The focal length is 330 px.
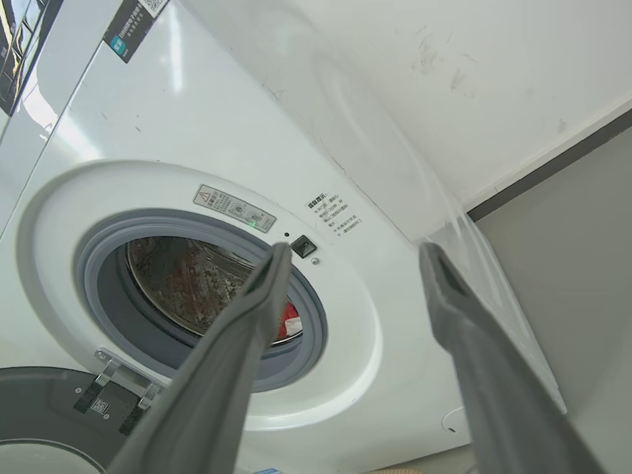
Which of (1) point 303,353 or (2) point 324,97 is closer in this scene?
(2) point 324,97

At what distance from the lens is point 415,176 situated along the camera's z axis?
1.829 ft

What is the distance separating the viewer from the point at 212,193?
34.1cm

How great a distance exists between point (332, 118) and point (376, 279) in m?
0.179

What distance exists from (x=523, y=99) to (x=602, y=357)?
0.594m

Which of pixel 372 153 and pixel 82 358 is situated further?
pixel 82 358

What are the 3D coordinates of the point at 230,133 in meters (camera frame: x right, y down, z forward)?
(-0.071, -0.087, 0.282)

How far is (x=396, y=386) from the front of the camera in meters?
0.448

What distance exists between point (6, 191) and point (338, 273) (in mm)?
368

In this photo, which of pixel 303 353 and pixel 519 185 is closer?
pixel 303 353

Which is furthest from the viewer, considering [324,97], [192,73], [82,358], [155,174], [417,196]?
[82,358]

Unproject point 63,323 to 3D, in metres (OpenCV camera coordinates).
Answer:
(-0.377, 0.130, 0.516)

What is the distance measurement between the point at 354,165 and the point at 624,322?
533mm

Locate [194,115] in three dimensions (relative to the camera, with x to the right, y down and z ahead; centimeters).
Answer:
(-10.0, -10.1, 27.9)

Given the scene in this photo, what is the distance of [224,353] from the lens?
0.241 feet

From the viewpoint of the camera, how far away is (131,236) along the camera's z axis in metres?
0.387

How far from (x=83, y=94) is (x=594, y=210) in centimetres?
88.5

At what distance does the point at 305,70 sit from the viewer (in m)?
0.375

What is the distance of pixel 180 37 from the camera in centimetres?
24.7

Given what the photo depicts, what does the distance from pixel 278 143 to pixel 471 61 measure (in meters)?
0.677

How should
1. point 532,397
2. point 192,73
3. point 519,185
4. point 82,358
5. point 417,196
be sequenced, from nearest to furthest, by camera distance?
point 532,397, point 192,73, point 417,196, point 82,358, point 519,185

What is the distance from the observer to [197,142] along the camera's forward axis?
292 millimetres

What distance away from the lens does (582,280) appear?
57.2cm
